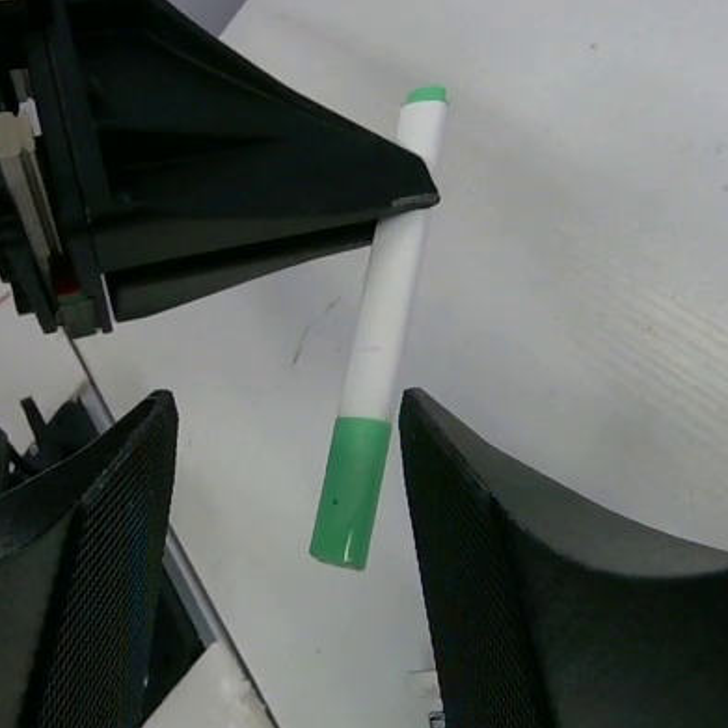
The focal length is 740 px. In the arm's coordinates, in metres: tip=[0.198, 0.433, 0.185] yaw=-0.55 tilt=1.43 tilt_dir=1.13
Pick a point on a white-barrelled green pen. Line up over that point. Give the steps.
White-barrelled green pen: pixel (345, 520)
Spot straight below the gripper: (578, 539)
Gap right in the picture ≈ 0.005 m (as if seen from straight overhead; perspective puts the point's pixel left of the landing spot)
Gap up in the picture ≈ -0.024 m (as if seen from straight overhead; perspective puts the point's pixel above the landing spot)
Picture right, in the arm's axes = (cos(yaw), sin(yaw)) = (cos(-0.55), sin(-0.55)) = (0.853, -0.523)
Picture up, in the arm's axes = (-sin(yaw), cos(yaw)) = (0.523, 0.853)
Move = gap right · picture right + gap up · picture up = 0.005 · (0.853, -0.523) + (-0.024) · (0.523, 0.853) = (-0.008, -0.023) m
New position = tip + move = (0.198, 0.433) + (-0.008, -0.023) = (0.190, 0.410) m
Length of the move = √((-0.008)² + (-0.023)²) = 0.024 m
Already lined up (within 0.02 m)? 0.024 ≥ 0.02, so no
